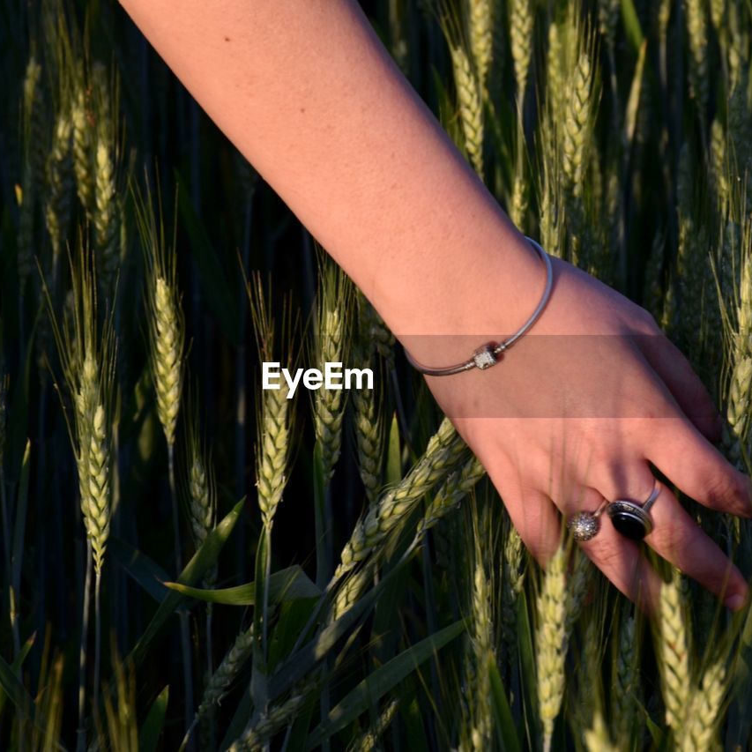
Question: What's the distance from my viewpoint to the silver bangle bracelet at (x=505, y=345)?
Answer: roughly 70.4 centimeters

Question: I want to know how far point (x=338, y=94) is from the silver bangle bracelet at (x=505, y=345).
Answer: roughly 11.3 centimeters

Question: How far from point (x=704, y=347) is point (x=328, y=378)?
Answer: roughly 16.0 centimeters

Question: What depth does the camera see point (x=704, y=347) at?
Answer: roughly 78.4 centimeters

